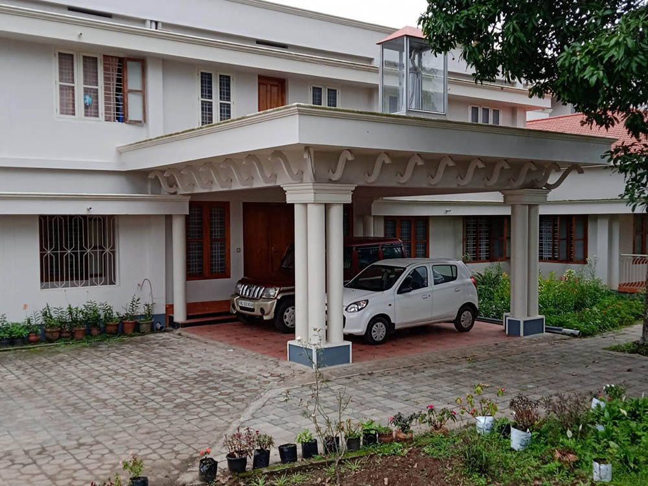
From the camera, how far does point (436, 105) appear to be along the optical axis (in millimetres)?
12719

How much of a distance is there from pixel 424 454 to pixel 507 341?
7.33 metres

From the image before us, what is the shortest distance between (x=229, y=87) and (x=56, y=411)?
31.7 ft

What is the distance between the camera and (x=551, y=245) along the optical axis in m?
22.0

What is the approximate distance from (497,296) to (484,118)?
23.4 feet

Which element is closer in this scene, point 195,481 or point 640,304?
point 195,481

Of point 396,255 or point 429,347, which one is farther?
point 396,255

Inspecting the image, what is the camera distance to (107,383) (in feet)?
33.1

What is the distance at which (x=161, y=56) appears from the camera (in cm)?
1448

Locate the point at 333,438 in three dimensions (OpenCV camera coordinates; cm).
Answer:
(9, 197, 645)

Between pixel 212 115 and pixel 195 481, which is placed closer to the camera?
pixel 195 481

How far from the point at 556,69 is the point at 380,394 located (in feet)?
19.7

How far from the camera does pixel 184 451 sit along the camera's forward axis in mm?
7086

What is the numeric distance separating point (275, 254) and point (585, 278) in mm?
9946

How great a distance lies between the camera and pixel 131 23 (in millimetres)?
15391

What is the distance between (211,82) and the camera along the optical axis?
15.7m

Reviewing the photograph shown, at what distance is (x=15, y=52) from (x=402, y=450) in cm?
1147

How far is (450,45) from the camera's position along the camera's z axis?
10.1 meters

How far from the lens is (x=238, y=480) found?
241 inches

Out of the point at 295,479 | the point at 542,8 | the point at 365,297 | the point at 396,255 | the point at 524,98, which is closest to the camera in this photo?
the point at 295,479

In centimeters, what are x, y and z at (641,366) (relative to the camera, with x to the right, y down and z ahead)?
(547, 213, 1101)

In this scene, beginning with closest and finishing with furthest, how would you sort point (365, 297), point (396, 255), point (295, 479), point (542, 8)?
point (295, 479) → point (542, 8) → point (365, 297) → point (396, 255)

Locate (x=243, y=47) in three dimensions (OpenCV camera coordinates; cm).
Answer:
(-192, -469, 1534)
